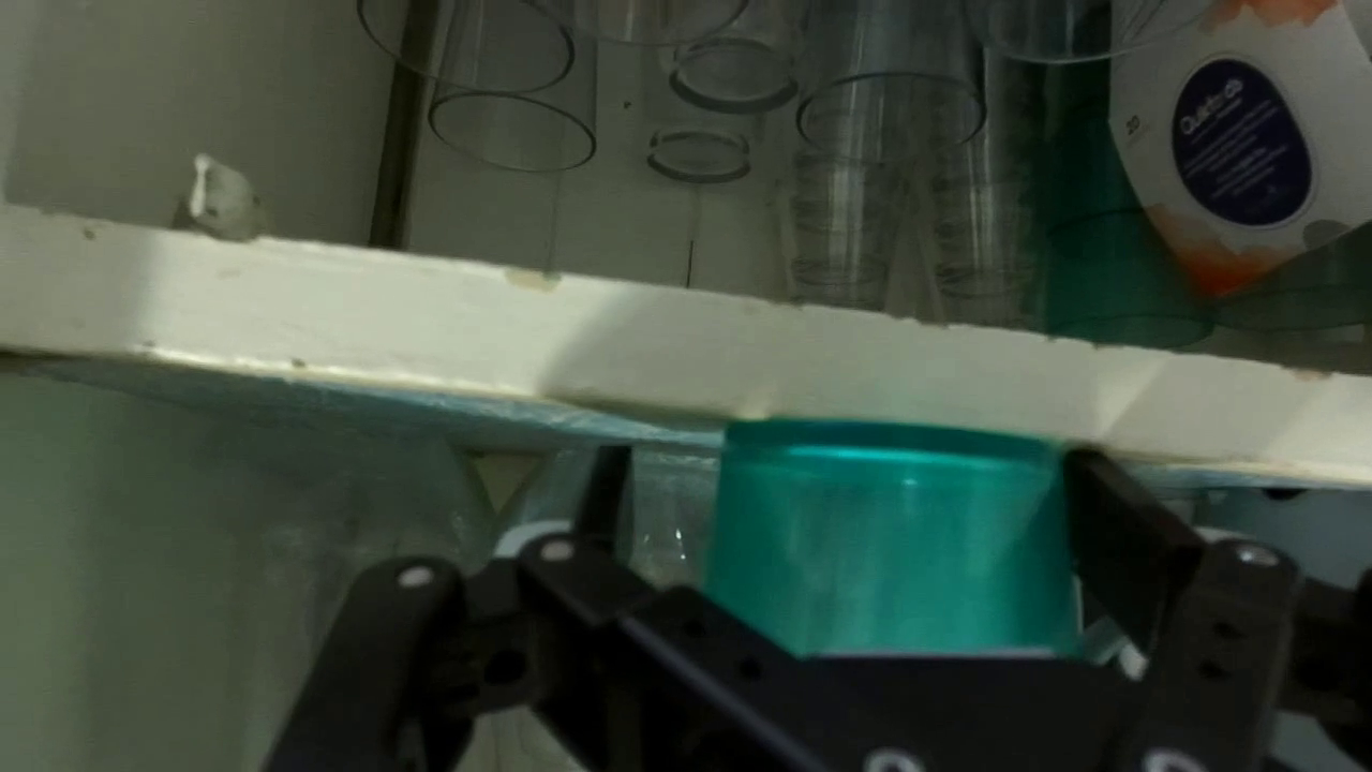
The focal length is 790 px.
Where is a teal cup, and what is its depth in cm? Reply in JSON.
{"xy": [889, 536], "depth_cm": 14.0}
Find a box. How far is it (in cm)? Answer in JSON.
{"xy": [1244, 150], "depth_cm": 29.3}
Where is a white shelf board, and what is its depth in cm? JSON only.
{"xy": [429, 321], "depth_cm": 13.2}
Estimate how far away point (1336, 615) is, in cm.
11.0
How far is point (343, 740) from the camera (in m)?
0.080
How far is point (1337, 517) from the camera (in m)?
0.194
